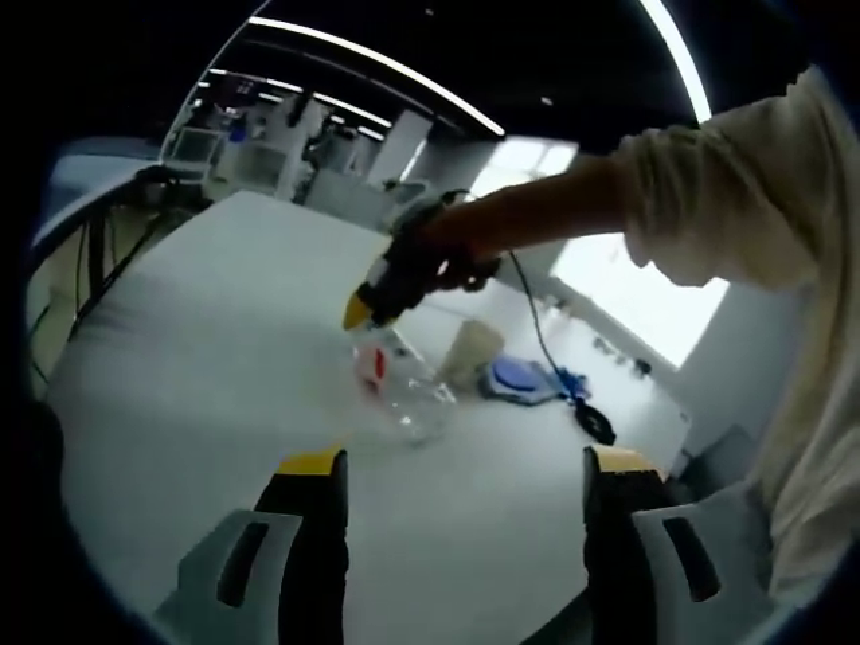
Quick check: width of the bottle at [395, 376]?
2.8 in
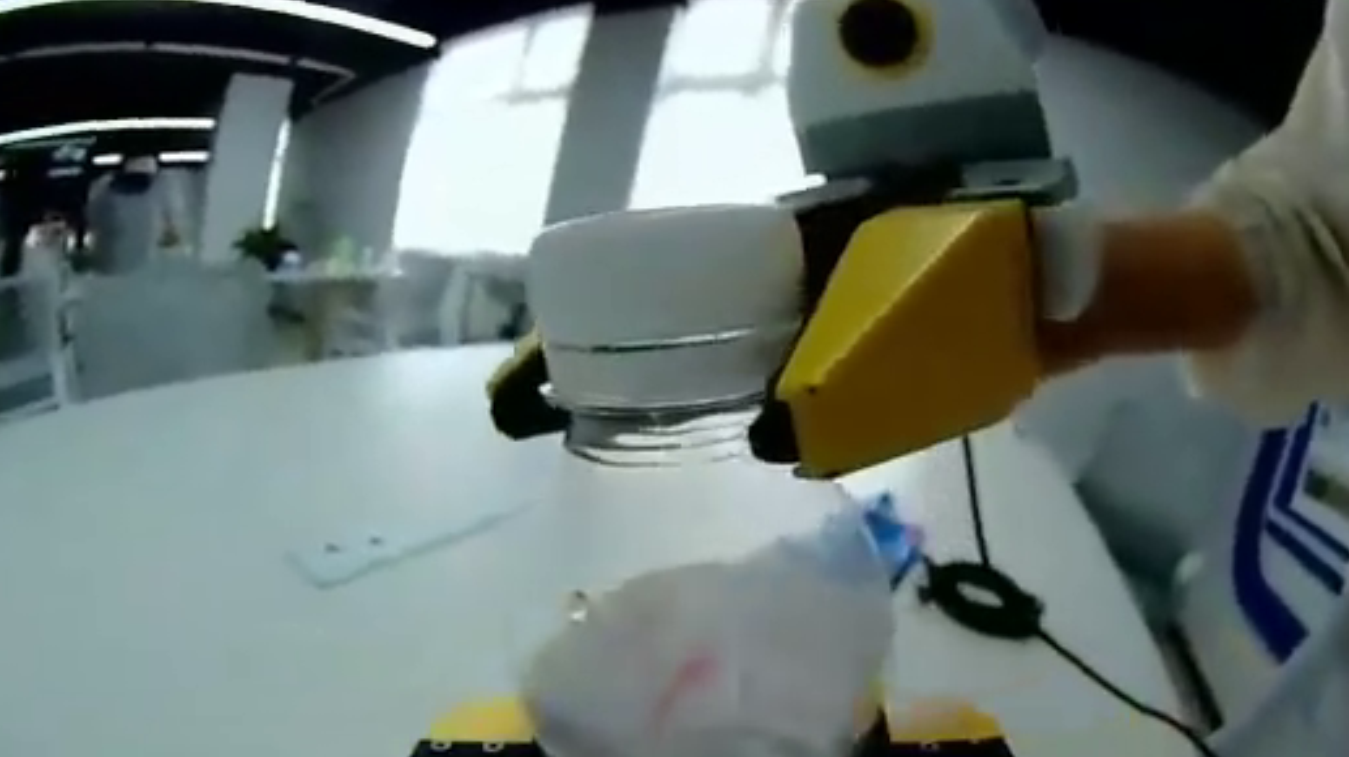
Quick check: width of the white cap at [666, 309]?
1.0 in
